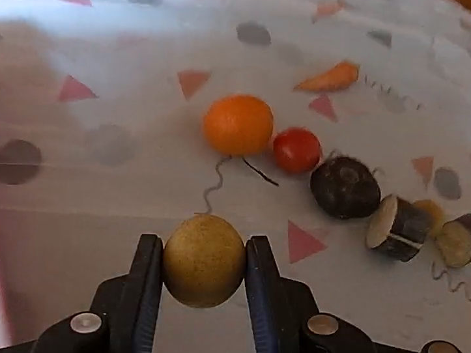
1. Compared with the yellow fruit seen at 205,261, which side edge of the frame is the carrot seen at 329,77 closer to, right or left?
right
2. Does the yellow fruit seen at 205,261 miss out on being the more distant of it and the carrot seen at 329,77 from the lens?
yes
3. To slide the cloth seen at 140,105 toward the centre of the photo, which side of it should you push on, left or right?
left
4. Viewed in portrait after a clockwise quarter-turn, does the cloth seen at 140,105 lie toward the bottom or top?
top
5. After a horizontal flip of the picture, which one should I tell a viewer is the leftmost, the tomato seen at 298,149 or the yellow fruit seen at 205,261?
the tomato
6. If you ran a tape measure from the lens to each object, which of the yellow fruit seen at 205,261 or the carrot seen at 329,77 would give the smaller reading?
the yellow fruit
